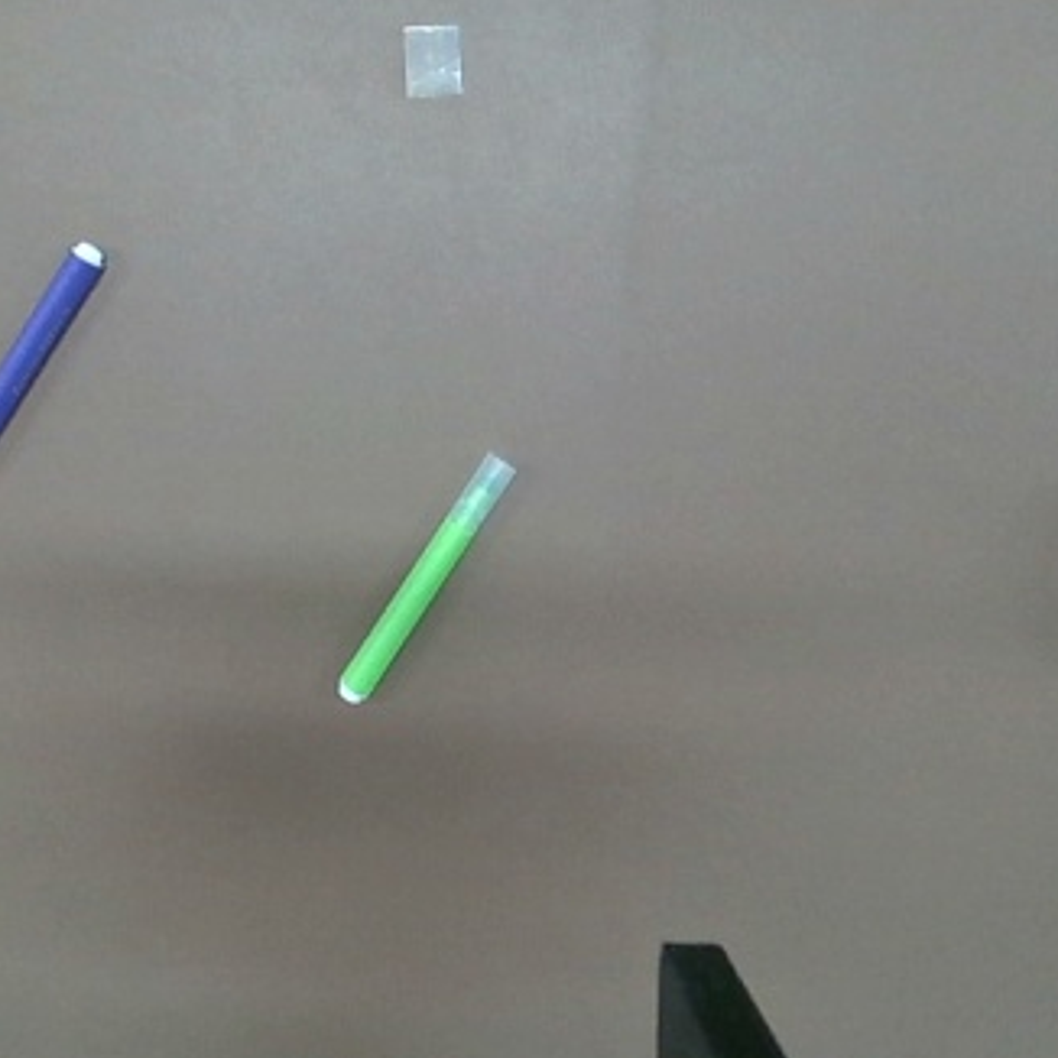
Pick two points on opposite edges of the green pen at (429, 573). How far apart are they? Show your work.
True size ≈ 13.1 cm
Edge pixels: (345, 700), (503, 462)
Size in pixels = √((503 - 345)² + (700 - 462)²) = 286 px
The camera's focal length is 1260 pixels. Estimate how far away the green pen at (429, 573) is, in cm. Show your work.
Depth = focal length × true size / size in pixels = 1260 × 13.1 / 286 = 57.7 cm
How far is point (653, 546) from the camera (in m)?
0.57
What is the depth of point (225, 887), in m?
0.60
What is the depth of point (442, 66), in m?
0.54
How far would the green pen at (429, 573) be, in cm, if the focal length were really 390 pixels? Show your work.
Depth = focal length × true size / size in pixels = 390 × 13.1 / 286 = 17.9 cm
